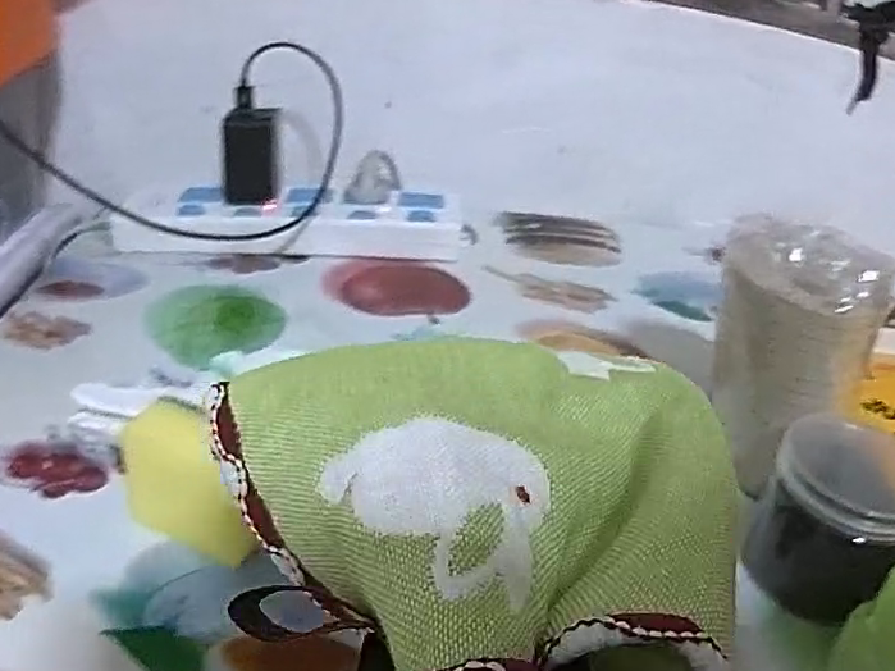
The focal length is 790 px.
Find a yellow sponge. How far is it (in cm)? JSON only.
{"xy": [178, 492], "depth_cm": 28.7}
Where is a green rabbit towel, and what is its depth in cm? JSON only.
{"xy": [512, 510], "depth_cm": 11.5}
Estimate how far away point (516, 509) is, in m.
0.12
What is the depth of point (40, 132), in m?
0.58
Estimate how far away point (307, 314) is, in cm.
46.3
